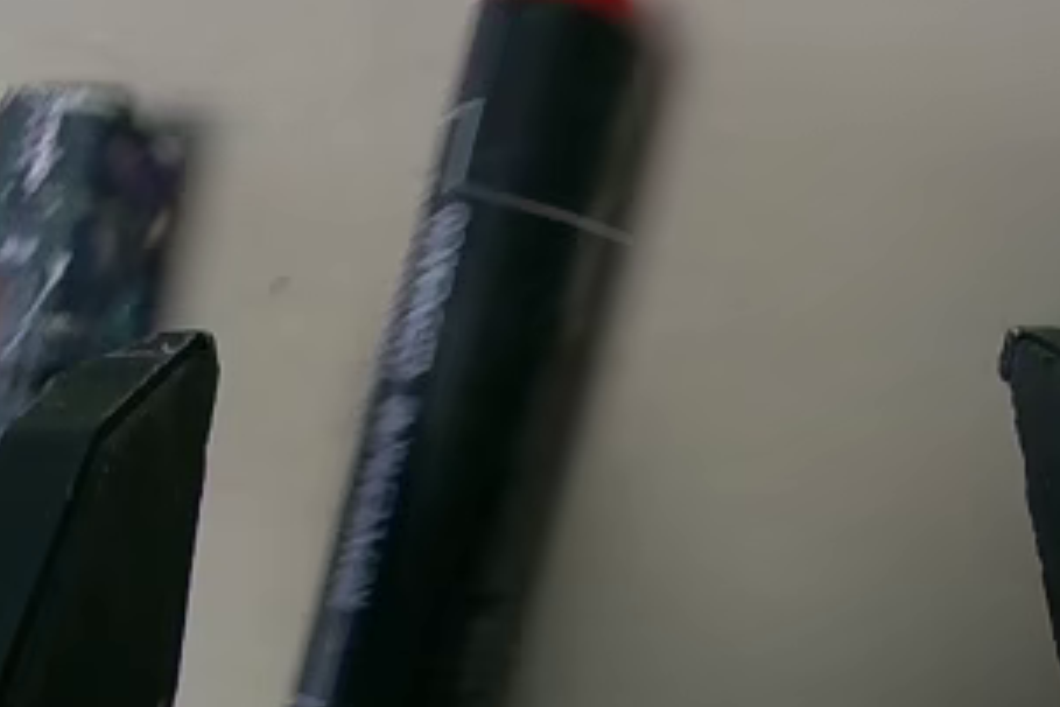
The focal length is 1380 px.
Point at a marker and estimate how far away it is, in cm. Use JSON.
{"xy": [516, 236], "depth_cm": 14.2}
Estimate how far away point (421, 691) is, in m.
0.132
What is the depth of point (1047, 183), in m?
0.141
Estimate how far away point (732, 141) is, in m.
0.152
